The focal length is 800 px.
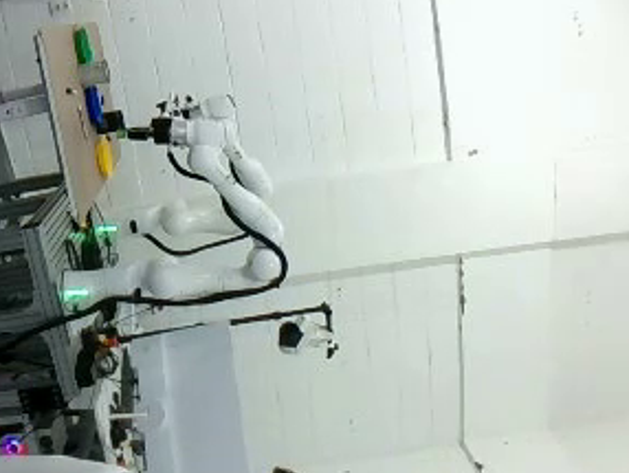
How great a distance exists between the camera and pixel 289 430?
5084mm

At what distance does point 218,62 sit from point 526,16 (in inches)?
69.86

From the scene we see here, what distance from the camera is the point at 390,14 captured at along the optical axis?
436.8 cm

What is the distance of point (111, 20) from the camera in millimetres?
4273

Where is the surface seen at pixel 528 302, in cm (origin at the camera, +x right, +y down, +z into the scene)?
(135.6, 38.3, 490.8)

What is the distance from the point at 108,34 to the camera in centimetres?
429.7

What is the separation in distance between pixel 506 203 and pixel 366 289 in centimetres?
100.0

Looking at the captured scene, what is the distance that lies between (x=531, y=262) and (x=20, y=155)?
3.077 meters

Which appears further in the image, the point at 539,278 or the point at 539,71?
the point at 539,278

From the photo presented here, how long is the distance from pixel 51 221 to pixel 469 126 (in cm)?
270.2

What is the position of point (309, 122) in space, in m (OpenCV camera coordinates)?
(-0.020, -0.652, 4.534)

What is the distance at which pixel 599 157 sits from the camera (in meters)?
4.656

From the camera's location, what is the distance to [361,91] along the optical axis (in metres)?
4.497

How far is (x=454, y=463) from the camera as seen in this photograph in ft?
16.410

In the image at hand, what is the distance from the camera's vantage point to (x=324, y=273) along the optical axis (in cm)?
479.1

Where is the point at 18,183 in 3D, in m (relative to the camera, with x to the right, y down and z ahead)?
(-1.222, -0.242, 3.176)

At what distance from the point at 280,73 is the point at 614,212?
2.199 meters

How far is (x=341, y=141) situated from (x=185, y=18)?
1117mm

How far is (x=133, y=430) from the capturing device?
2.735 metres

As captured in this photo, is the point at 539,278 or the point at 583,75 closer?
the point at 583,75

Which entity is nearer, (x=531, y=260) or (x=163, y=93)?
(x=163, y=93)
